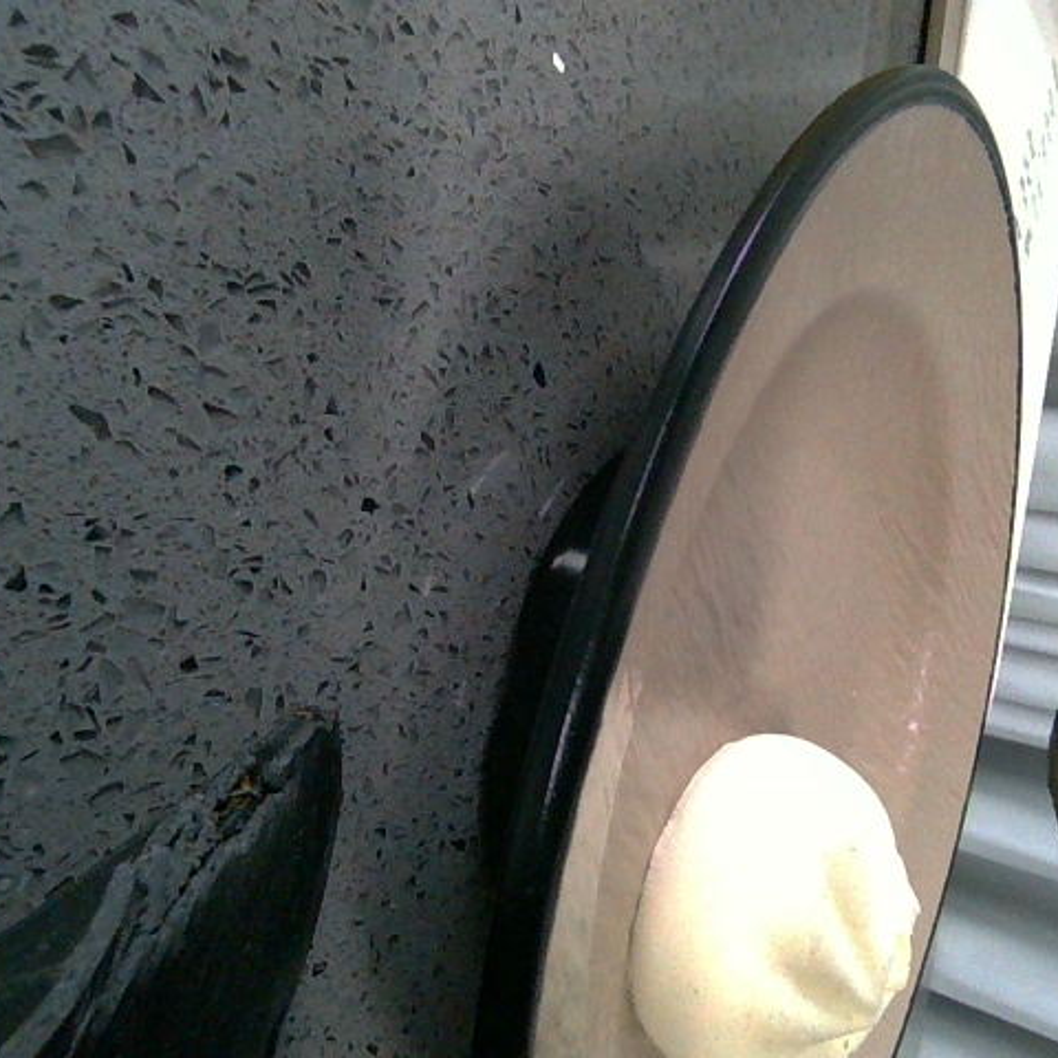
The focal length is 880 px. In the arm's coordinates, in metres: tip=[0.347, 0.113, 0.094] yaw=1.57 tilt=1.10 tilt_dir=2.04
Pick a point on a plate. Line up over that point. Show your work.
Plate: at (794, 574)
Going straight down, the gripper lands at: (391, 680)
Error right in the image ≈ 0.099 m
Error up in the image ≈ 0.005 m
Image right, in the arm's axes = (cos(yaw), sin(yaw)) = (cos(1.57), sin(1.57)) = (0.001, 1.000)
Image up, in the arm's axes = (-sin(yaw), cos(yaw)) = (-1.000, 0.001)
Move = error right * image right + error up * image up = 0.099 * (0.001, 1.000) + 0.005 * (-1.000, 0.001) = (-0.005, 0.099) m
Goal = tip + move = (0.347, 0.113) + (-0.005, 0.099) = (0.342, 0.212) m
Length of the move = sqrt((-0.005)^2 + 0.099^2) = 0.099 m
Already lined up (within 0.02 m)? 0.099 >= 0.02, so no
